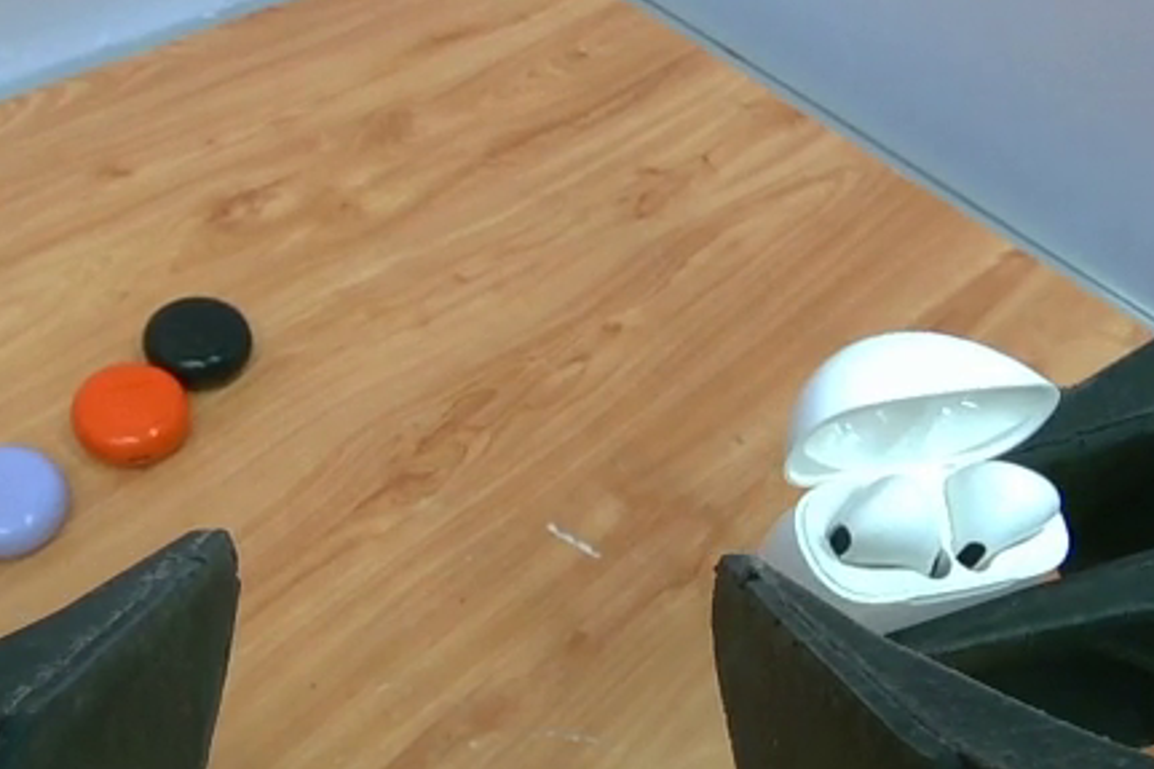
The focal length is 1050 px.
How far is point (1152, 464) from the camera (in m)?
0.191
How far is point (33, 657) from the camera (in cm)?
9.7
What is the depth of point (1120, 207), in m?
0.680
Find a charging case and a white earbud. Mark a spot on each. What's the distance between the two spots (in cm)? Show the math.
Charging case: at (922, 405), depth ≈ 15.4 cm
White earbud: at (1005, 505), depth ≈ 15.7 cm
Gap across the image ≈ 2.0 cm
Depth gap = 15.7 - 15.4 = 0.3 cm
Total distance = √(gap across the image² + depth gap²) = √(2.0² + 0.3²) = 2.0 cm
